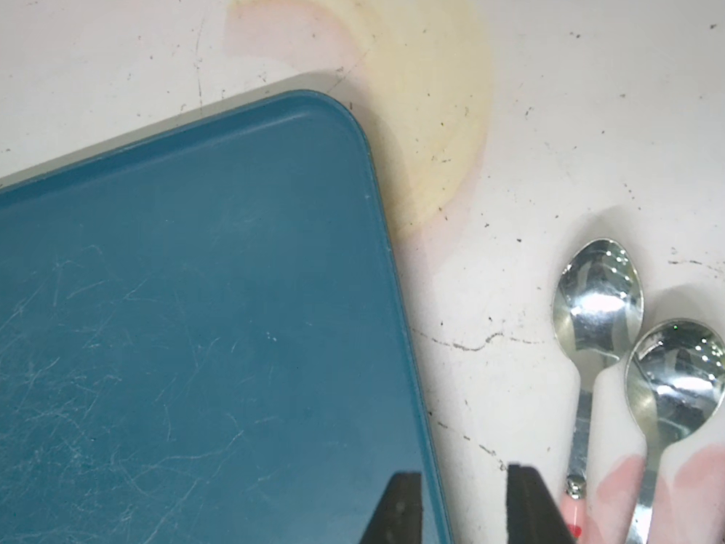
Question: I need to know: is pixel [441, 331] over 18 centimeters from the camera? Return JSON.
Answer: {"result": true}

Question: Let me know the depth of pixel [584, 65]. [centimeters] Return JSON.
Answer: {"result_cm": 19.4}

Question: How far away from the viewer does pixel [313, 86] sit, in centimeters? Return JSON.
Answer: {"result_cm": 24.4}

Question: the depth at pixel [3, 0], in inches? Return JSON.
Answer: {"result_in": 12.5}

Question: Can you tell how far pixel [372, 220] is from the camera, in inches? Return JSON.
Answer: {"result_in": 9.1}

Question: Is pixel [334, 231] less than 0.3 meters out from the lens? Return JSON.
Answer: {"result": true}

